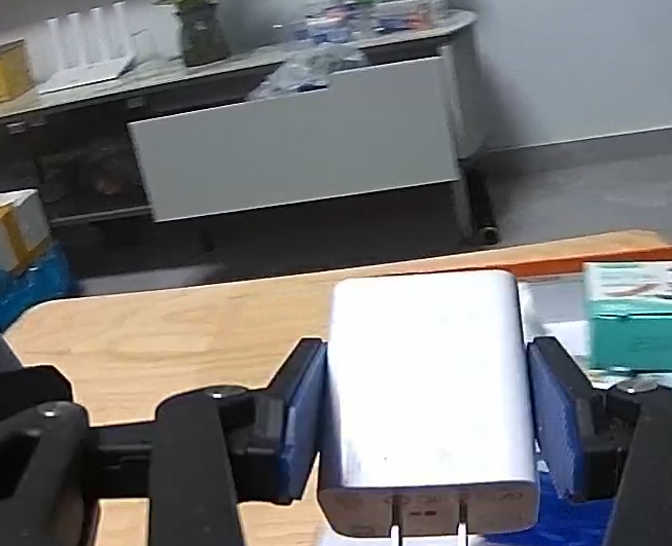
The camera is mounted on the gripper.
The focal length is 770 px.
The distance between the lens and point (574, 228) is 152.5 centimeters.
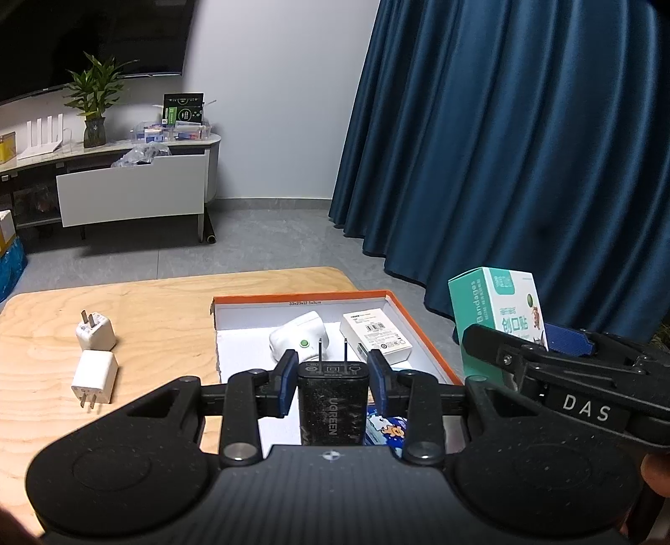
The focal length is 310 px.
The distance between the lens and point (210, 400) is 8.7 centimeters.
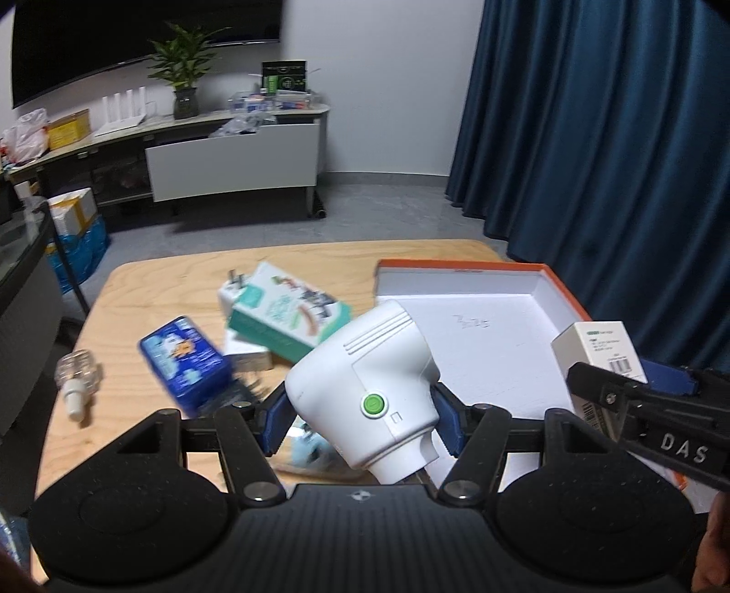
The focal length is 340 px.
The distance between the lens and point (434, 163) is 139.3 centimeters.
